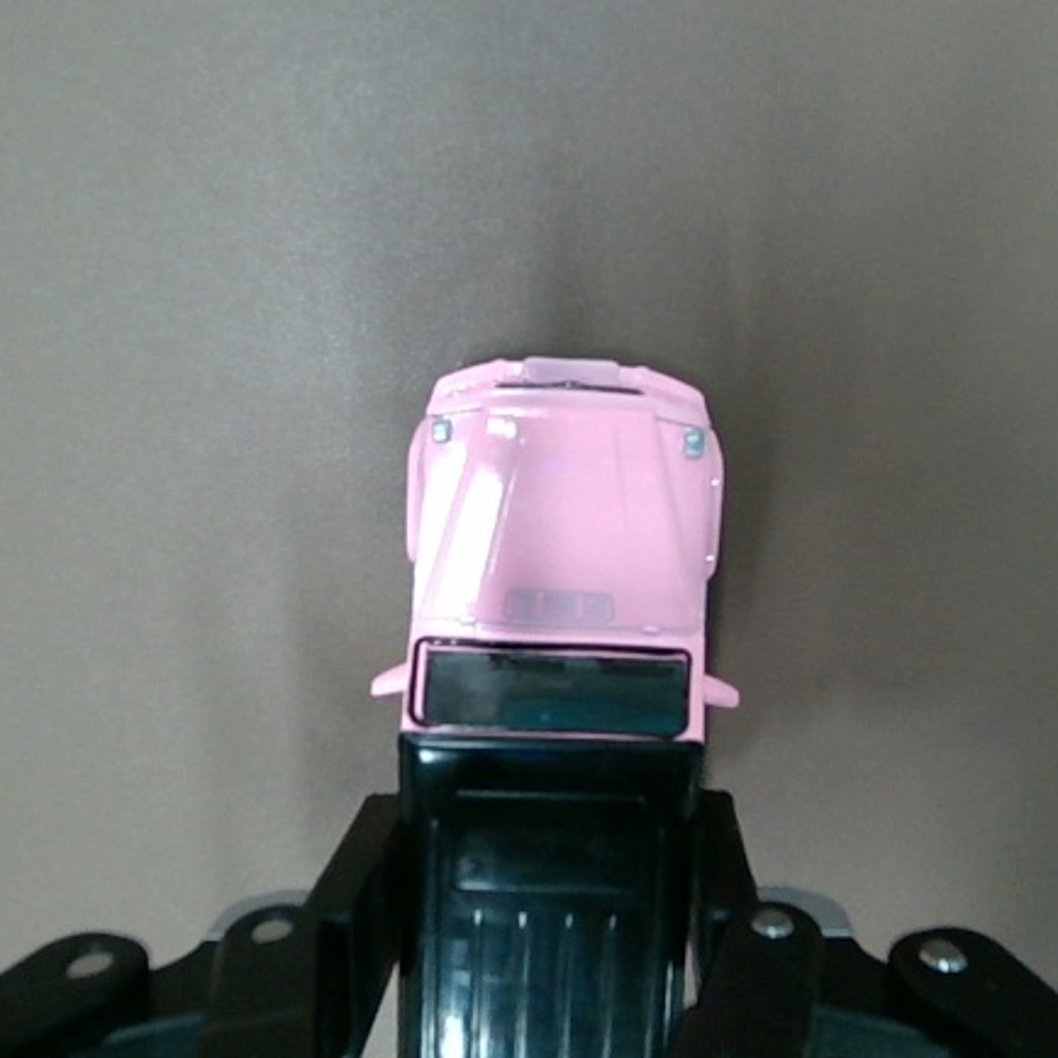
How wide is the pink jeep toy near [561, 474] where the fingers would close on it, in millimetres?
45 millimetres.
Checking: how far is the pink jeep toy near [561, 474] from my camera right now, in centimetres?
13.5 centimetres.
